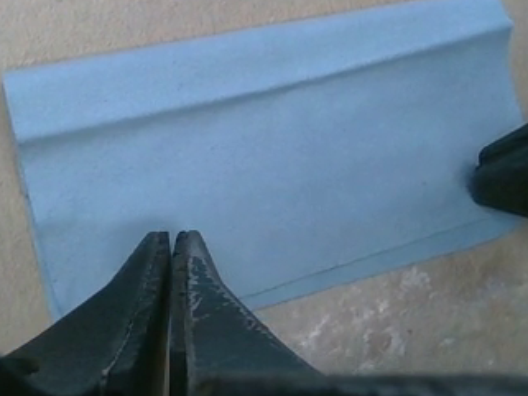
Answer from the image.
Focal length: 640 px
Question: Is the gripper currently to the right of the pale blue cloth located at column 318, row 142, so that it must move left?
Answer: No

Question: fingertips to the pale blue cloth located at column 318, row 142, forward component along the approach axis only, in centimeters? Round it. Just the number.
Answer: 3

